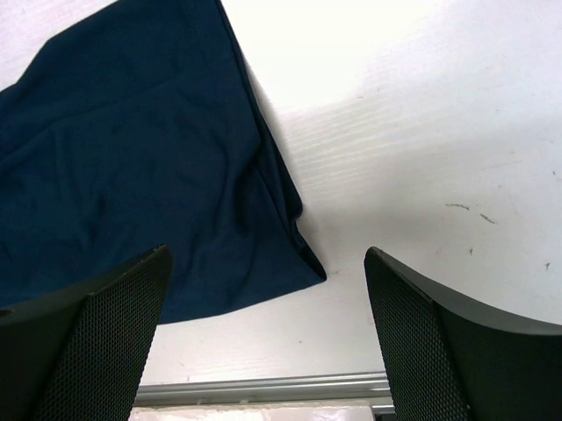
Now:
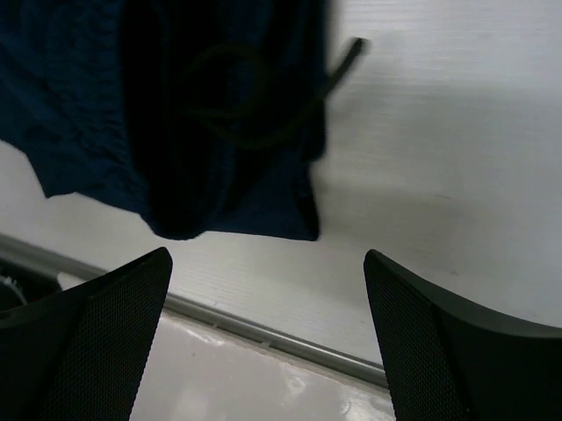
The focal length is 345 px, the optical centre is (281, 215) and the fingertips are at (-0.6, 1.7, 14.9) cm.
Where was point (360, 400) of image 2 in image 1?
[333, 415]
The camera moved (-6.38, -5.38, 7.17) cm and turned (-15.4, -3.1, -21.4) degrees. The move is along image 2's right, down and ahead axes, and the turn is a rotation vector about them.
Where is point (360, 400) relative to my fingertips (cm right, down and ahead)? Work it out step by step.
In image 1: (333, 415)
Lens distortion: small
Without the rotation = (333, 415) rotated by (15.4, 3.1, 21.4) degrees = (292, 315)
Disparity in y = 315 - 400 = -85 px
Pixels from centre = 315 - 215 = 100 px
Depth = (focal length × move down - pixels from centre × move ahead) / disparity = (345 × (-5.38) - 100 × 7.17) / (-85) = (-1856.1 - 717) / (-85) = -2573.1 / (-85) = 30.3 cm
Right of the camera ≈ 7.1 cm
Down from the camera ≈ 16.4 cm
Offset = (right, down, depth) - fingertips = (7.1, 16.4, 30.3) - (-0.6, 1.7, 14.9) = (7.7, 14.7, 15.4) cm
Between the fingers? no
